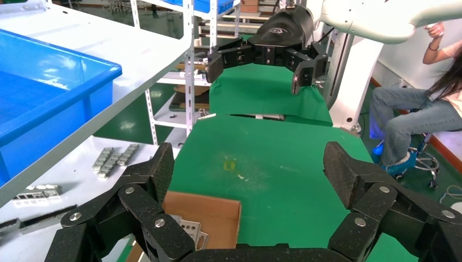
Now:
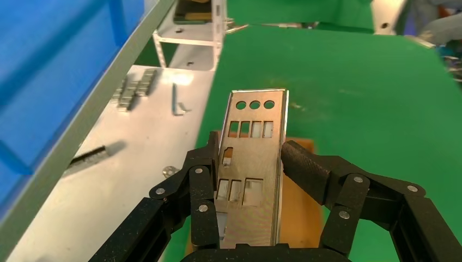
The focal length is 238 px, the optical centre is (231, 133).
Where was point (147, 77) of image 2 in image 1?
[130, 150]
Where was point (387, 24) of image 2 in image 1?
[350, 119]
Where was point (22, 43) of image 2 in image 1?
[27, 117]
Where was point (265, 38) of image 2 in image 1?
[227, 124]
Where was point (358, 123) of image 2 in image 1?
[290, 193]
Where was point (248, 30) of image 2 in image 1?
[216, 118]
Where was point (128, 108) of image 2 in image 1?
[107, 175]
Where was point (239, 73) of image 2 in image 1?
[201, 150]
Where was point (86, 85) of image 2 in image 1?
[57, 141]
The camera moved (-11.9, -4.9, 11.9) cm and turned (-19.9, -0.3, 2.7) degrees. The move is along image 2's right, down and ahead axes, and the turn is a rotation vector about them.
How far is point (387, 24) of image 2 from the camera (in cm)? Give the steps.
Same point in image 1: (350, 119)
Lens distortion: small
Without the rotation = (350, 119) rotated by (19.9, 0.3, -2.7) degrees = (360, 24)
Parallax in x = 360 - 387 = -27 px
Pixels from centre = 360 - 231 = 129 px
Depth = (focal length · move right - pixels from centre · move ahead) / parallax = (238 · (-11.9) - 129 · 11.9) / (-27) = (-2832.2 - 1535.1) / (-27) = -4367.3 / (-27) = 161.8 cm
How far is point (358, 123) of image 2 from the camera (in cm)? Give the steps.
Same point in image 1: (290, 193)
Lens distortion: small
Without the rotation = (290, 193) rotated by (19.9, 0.3, -2.7) degrees = (291, 106)
Parallax in x = 291 - 358 = -67 px
Pixels from centre = 291 - 231 = 60 px
Depth = (focal length · move right - pixels from centre · move ahead) / parallax = (238 · (-11.9) - 60 · 11.9) / (-67) = (-2832.2 - 714) / (-67) = -3546.2 / (-67) = 52.9 cm
